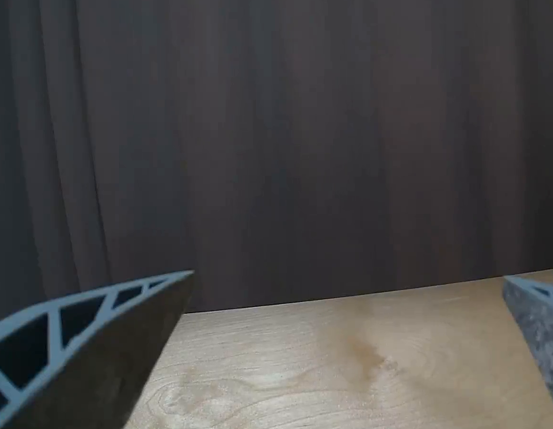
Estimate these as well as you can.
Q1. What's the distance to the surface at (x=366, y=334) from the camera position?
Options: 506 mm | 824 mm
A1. 506 mm

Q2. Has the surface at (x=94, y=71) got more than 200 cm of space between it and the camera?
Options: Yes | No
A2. No

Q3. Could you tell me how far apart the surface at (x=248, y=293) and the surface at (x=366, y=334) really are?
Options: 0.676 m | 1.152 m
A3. 0.676 m

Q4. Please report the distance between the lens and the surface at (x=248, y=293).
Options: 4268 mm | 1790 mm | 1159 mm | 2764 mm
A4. 1159 mm

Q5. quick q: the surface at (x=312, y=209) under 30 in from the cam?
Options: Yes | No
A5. No

